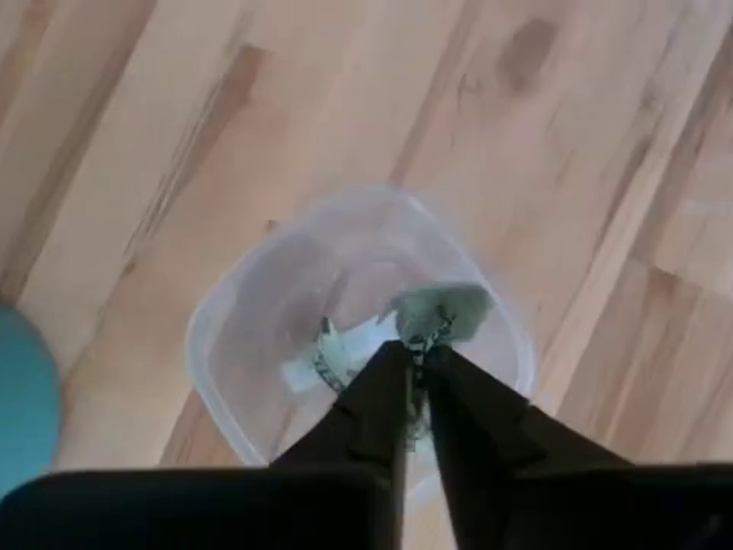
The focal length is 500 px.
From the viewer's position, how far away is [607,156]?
0.614 ft

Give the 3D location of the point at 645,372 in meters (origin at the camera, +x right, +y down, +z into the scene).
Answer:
(0.102, 0.036, 0.179)

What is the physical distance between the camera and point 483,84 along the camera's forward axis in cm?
19.6

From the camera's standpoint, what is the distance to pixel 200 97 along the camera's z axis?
21.0cm

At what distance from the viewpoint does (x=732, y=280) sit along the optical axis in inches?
6.98

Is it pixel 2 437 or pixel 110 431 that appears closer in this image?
pixel 2 437

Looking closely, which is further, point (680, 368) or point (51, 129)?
point (51, 129)

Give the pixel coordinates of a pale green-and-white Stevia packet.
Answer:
(443, 312)

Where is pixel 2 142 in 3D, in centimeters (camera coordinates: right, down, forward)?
(-16.1, -5.9, 22.0)

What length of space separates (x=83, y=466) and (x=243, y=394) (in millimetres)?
74

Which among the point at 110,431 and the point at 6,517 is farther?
the point at 110,431

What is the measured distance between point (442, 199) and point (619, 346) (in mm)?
86

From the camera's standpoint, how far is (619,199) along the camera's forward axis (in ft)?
0.607

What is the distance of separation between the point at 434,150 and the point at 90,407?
175 mm

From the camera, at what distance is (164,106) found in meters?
0.212

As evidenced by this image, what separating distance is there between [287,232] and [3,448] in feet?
0.415

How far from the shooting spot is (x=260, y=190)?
0.203 metres

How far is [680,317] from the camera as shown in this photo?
17.9 centimetres
